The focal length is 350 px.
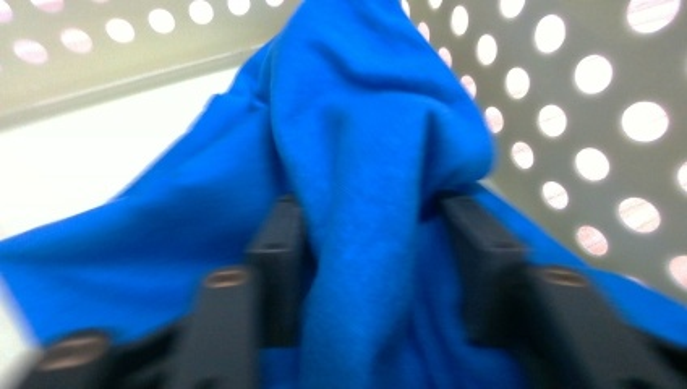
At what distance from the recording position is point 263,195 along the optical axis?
92 millimetres

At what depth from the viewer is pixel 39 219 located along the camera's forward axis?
0.12 m

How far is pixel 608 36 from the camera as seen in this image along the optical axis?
7.4 cm

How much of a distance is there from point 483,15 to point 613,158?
2.11 inches

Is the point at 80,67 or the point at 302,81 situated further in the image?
the point at 80,67

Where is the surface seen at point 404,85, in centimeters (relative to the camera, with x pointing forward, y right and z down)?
(9.2, 1.6, -2.9)

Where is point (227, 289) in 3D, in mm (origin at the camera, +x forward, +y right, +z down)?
(61, -20, 16)

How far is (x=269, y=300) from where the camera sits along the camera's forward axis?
69 millimetres

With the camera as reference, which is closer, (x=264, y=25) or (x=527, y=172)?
(x=527, y=172)

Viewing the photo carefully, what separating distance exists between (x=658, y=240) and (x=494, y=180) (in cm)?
4.9

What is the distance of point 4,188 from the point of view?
0.396 feet

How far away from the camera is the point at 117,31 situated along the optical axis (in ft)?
0.42

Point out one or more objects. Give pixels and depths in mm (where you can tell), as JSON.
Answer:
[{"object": "blue cloth", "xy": [357, 185]}, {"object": "basket", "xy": [585, 122], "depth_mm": 85}]

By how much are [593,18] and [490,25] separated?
3.1 centimetres

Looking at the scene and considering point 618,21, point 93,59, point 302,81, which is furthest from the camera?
point 93,59

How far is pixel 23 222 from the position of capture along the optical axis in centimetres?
11.5

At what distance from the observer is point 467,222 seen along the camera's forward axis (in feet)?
0.26

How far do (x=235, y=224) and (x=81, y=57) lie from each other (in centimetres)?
9.8
